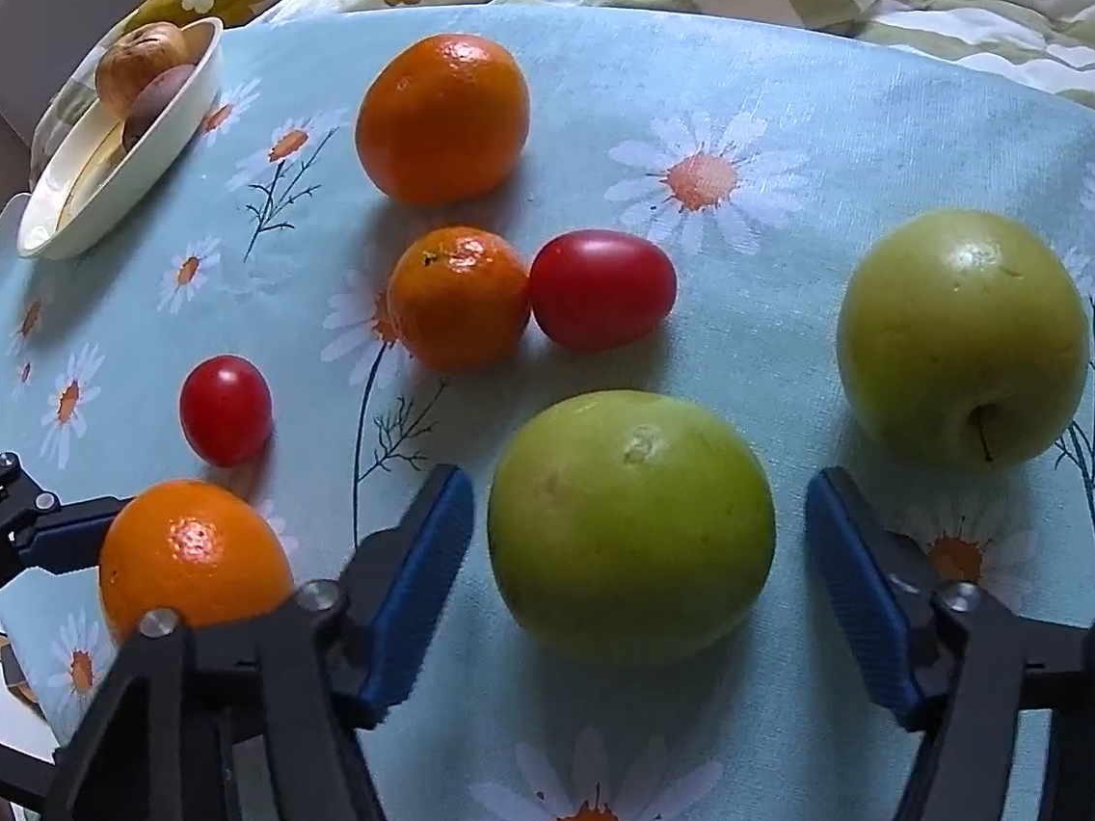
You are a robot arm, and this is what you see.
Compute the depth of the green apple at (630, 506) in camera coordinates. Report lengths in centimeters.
The green apple at (630, 506) appears at a camera distance of 8.3 cm.
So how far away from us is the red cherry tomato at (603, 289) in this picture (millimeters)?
The camera is separated from the red cherry tomato at (603, 289) by 134 mm.
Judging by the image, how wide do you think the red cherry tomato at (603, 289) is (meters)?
To grasp the red cherry tomato at (603, 289), the gripper must open about 0.035 m.
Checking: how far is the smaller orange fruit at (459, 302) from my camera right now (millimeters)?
From the viewpoint of this photo, the smaller orange fruit at (459, 302) is 132 mm away.
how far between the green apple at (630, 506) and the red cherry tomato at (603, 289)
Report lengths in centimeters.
The 3D distance between the green apple at (630, 506) and the red cherry tomato at (603, 289) comes to 6.2 cm.
